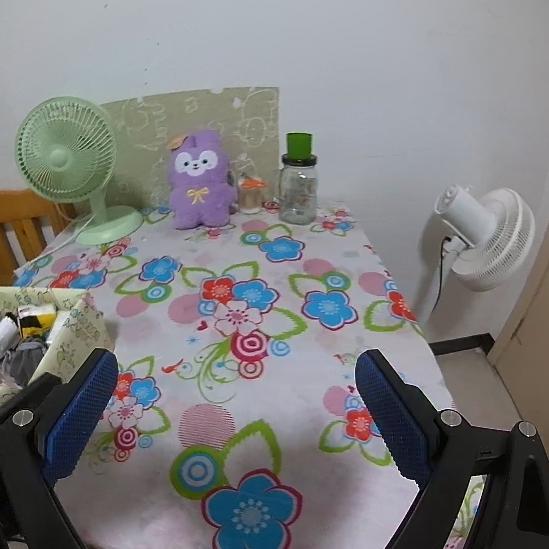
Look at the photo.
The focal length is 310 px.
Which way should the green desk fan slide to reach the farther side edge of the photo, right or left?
right
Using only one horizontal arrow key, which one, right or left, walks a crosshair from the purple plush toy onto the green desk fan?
left
